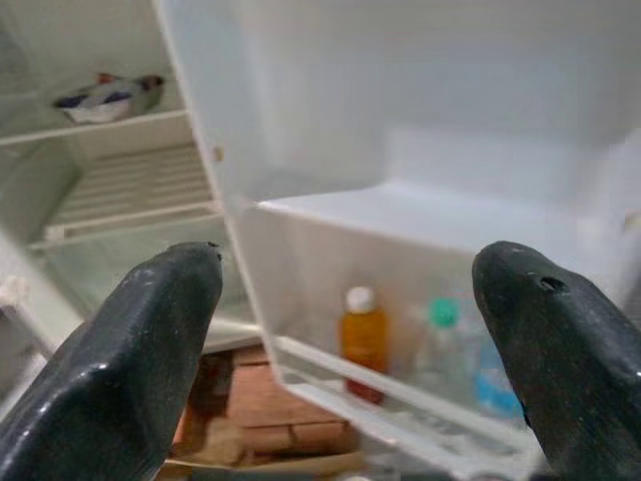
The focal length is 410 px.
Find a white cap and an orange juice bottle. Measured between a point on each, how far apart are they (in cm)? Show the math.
White cap: at (362, 300), depth ≈ 50.2 cm
Orange juice bottle: at (364, 328), depth ≈ 52.4 cm
Gap across the image ≈ 4.0 cm
Depth gap = 52.4 - 50.2 = 2.2 cm
Distance = sqrt(gap across the image^2 + depth gap^2) = sqrt(4.0^2 + 2.2^2) = 4.6 cm
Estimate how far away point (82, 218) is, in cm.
71.1
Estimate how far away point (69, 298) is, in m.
0.755
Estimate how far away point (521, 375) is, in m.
0.082
